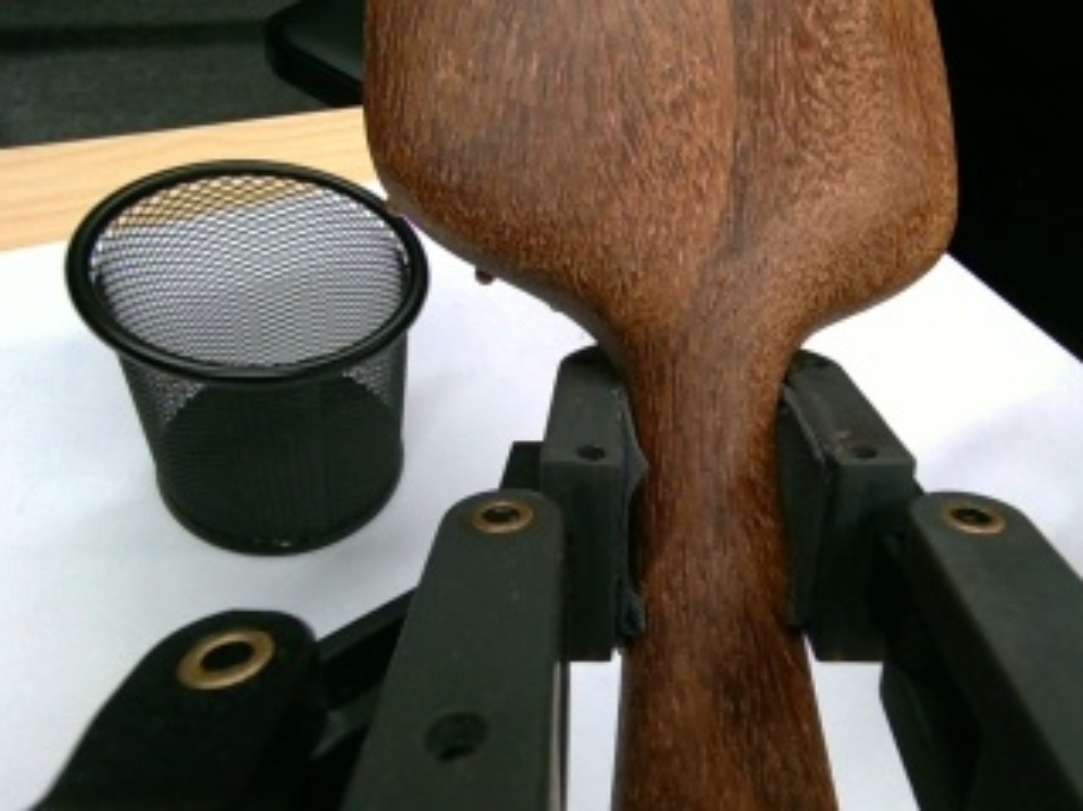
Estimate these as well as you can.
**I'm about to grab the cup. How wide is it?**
3.4 in.

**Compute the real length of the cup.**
4.9 in.

